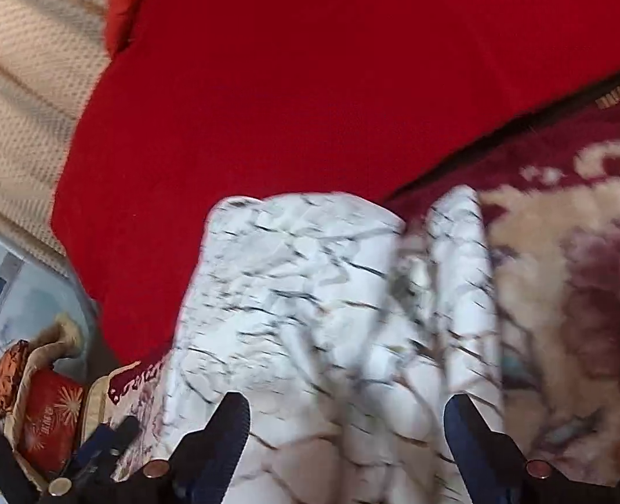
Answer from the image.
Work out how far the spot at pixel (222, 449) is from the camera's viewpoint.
84 millimeters
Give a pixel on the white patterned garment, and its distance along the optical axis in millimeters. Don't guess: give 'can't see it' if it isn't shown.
(337, 333), 163 millimeters
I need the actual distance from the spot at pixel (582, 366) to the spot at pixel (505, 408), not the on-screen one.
45 millimeters
